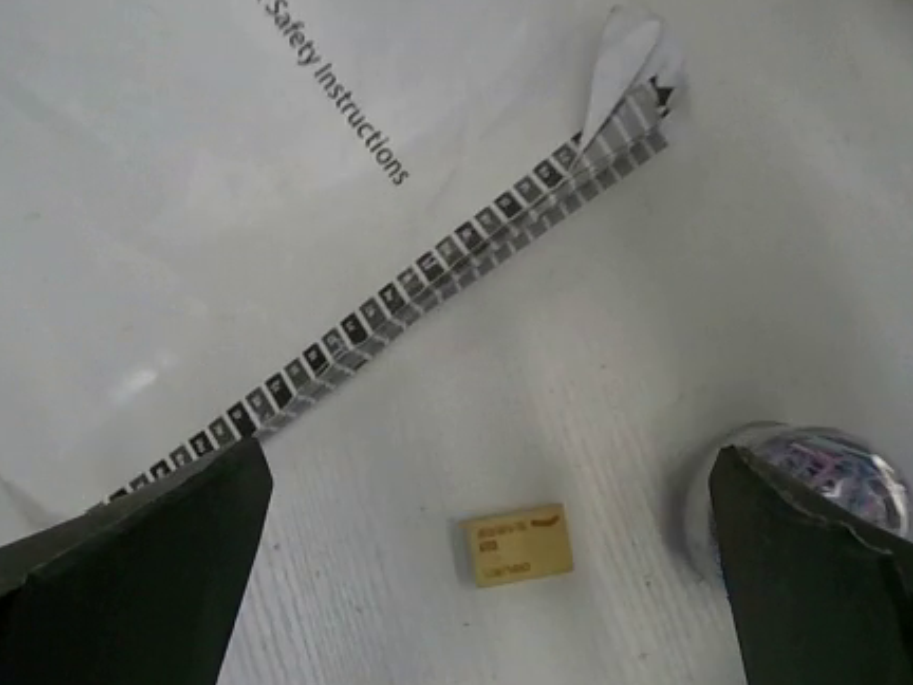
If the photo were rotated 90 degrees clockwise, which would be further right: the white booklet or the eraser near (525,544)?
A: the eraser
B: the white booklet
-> B
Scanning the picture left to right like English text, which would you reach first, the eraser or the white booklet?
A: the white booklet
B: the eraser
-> A
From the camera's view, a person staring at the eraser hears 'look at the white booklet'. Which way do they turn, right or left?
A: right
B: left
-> B
